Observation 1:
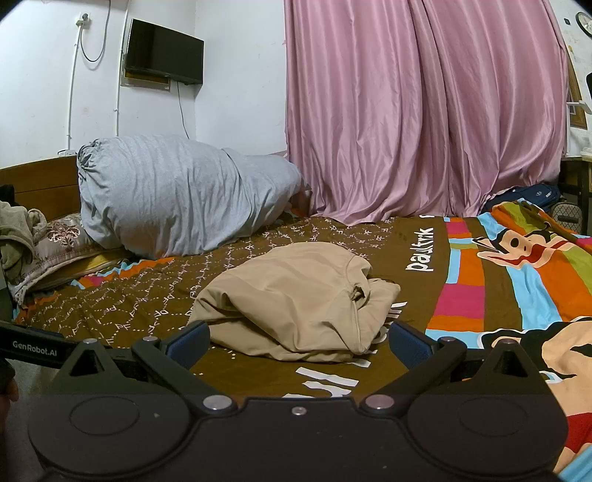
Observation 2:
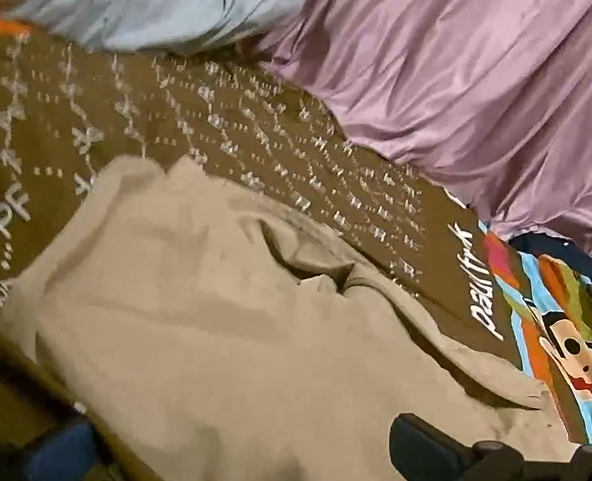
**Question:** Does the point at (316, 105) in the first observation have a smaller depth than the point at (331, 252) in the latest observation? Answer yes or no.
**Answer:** No

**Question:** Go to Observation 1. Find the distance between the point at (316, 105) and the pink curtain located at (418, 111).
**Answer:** 531 mm

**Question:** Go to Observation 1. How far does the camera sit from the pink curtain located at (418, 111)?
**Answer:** 1085 mm

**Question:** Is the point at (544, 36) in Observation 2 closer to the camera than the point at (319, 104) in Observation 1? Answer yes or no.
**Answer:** Yes

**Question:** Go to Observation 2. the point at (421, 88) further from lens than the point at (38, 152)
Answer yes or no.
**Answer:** Yes

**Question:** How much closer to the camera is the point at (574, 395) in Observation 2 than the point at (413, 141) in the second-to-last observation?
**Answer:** 456 mm

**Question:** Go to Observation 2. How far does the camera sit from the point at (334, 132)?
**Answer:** 952 mm

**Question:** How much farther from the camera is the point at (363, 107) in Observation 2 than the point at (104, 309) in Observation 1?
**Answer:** 613 mm

